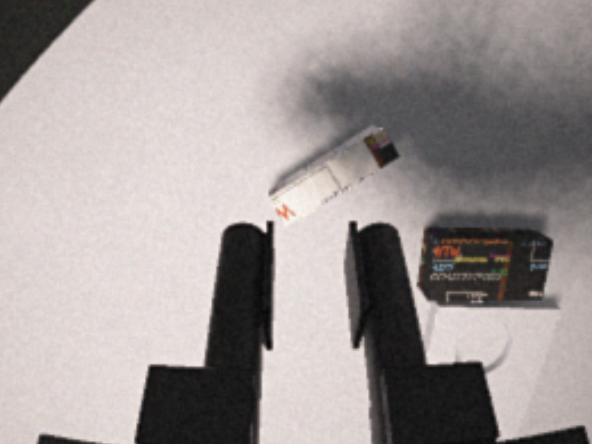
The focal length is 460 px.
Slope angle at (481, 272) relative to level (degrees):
0
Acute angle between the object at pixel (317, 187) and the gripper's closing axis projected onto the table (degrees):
32
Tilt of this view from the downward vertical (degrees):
14
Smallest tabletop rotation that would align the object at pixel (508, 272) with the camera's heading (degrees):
83
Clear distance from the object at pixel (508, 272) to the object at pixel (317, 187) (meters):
0.055
